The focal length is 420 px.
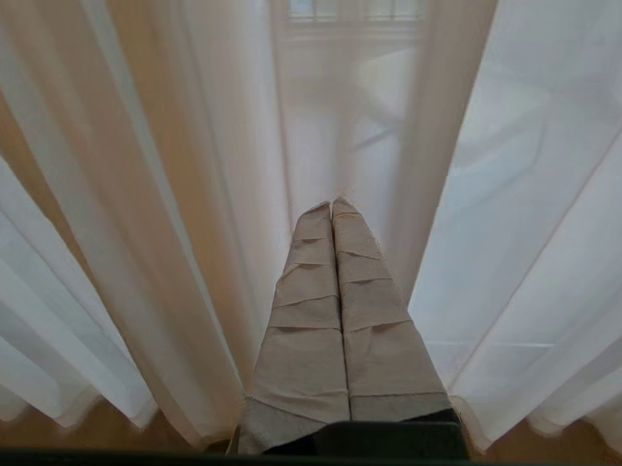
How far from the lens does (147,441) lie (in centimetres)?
110.2

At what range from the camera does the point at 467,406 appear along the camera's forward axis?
1.037m

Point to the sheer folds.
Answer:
(527, 226)

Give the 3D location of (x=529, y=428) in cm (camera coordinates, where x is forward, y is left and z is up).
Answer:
(106.8, -55.4, -49.6)

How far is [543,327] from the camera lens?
0.816 m

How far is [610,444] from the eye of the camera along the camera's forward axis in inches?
41.30

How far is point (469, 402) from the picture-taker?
1.023 m

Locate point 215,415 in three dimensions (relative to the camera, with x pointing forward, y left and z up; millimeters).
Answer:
(964, 223, -426)

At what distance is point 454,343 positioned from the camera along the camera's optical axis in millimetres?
860

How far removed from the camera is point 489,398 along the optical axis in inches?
38.47

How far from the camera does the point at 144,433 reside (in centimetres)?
111.2
